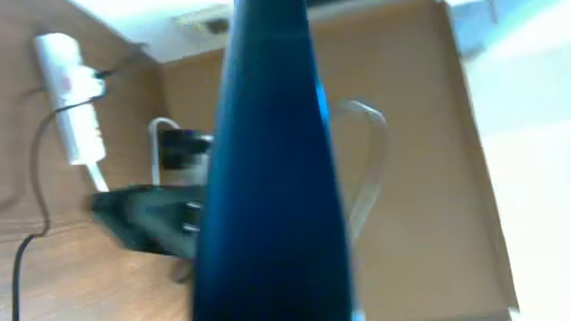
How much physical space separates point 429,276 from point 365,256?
0.158m

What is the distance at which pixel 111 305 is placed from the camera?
58.5cm

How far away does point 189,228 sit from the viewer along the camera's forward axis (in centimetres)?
32.1

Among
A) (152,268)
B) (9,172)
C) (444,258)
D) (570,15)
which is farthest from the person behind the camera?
(570,15)

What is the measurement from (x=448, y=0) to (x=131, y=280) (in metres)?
1.008

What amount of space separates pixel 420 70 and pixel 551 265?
157.3 cm

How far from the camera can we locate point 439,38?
3.085ft

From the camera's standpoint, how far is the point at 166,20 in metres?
0.808

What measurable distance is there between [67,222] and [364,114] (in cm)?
70.3

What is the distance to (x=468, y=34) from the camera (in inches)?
63.82

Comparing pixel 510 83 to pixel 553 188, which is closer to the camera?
pixel 510 83

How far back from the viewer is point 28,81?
1.661 ft

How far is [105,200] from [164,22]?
2.023 ft

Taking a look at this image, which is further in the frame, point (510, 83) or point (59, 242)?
point (510, 83)

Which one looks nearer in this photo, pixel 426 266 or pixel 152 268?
pixel 152 268

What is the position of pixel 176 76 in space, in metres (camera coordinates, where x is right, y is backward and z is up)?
(-0.304, -1.022, 0.235)

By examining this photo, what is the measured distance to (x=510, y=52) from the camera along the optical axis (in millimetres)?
1743

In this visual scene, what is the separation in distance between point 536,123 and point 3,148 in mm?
2009

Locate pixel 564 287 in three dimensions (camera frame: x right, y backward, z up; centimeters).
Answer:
(138.7, -183.5, -63.4)

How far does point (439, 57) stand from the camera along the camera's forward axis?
936mm

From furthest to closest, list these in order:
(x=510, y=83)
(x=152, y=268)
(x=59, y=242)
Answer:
(x=510, y=83), (x=152, y=268), (x=59, y=242)

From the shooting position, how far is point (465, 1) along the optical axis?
40.93 inches

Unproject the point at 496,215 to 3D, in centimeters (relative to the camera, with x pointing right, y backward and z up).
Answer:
(50.9, -89.3, -13.3)
